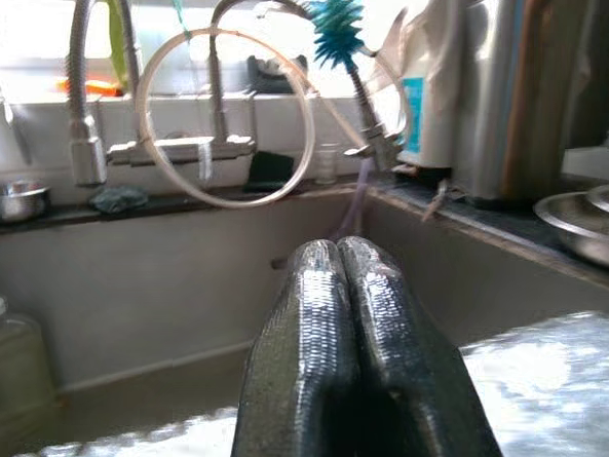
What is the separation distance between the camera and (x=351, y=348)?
2.47 inches

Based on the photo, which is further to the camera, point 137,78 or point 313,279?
point 137,78

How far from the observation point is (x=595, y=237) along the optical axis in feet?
1.020

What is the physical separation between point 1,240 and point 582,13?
2.233 feet

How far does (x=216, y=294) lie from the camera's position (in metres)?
0.574

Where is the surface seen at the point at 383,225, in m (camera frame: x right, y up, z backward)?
(0.111, 0.004, -0.580)

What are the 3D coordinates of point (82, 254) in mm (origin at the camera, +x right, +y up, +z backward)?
(-265, -31, -493)

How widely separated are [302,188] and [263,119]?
111 millimetres

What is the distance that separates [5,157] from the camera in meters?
0.480

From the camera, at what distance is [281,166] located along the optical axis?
60.7cm

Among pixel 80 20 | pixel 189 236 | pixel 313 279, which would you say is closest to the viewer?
pixel 313 279

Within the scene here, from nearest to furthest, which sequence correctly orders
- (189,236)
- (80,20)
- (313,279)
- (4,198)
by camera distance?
(313,279) < (80,20) < (4,198) < (189,236)

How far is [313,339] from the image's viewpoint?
0.201ft

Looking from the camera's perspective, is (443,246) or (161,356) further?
(161,356)

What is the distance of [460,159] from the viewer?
20.75 inches

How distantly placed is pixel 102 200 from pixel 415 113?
0.429m

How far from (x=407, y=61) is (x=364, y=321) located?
1.914ft

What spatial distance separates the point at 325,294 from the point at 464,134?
1.657 feet

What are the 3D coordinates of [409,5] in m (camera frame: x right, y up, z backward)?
(0.141, 0.299, -0.550)

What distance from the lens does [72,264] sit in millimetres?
492

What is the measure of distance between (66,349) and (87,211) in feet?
0.577

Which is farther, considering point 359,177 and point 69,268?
point 359,177

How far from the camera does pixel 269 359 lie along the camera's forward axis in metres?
0.062
